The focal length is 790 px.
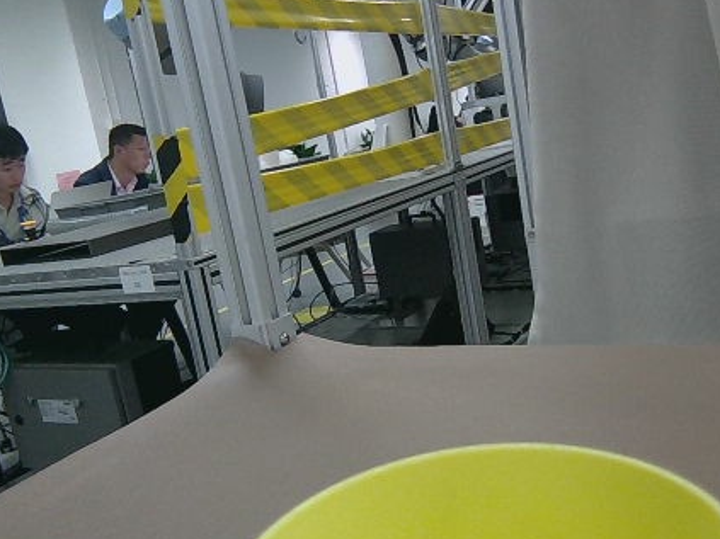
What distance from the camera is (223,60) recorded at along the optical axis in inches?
20.92

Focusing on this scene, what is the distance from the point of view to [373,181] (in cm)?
202.7

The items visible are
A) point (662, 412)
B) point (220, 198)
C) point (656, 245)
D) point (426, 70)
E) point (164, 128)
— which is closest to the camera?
point (662, 412)

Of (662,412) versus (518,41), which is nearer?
(662,412)

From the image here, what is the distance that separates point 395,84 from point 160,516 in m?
1.909

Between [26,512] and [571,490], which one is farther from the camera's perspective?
[26,512]

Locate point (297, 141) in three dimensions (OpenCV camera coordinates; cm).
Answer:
(-13.8, -28.2, 175.1)

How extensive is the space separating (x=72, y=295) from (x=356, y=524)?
61.58 inches

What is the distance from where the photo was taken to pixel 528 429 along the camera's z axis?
1.236 feet

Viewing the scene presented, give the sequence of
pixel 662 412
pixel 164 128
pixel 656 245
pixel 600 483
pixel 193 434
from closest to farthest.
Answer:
pixel 600 483 → pixel 662 412 → pixel 193 434 → pixel 656 245 → pixel 164 128

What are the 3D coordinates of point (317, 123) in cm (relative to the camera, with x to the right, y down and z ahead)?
(-9.7, -33.7, 182.1)

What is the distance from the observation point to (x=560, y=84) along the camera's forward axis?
3.272 feet

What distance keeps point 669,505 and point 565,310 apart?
0.953m

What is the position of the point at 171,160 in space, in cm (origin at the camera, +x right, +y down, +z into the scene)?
(-33.0, -19.1, 140.3)

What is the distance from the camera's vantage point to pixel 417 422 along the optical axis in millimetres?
409

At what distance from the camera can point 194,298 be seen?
56.20 inches

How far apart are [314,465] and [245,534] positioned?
61mm

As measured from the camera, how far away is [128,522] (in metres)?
0.362

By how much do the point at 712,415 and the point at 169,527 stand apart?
0.247 metres

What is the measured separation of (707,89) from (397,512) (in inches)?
36.97

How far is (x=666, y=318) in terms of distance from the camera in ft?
3.317

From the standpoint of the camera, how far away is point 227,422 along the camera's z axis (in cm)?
46.0

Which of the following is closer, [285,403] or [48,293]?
[285,403]
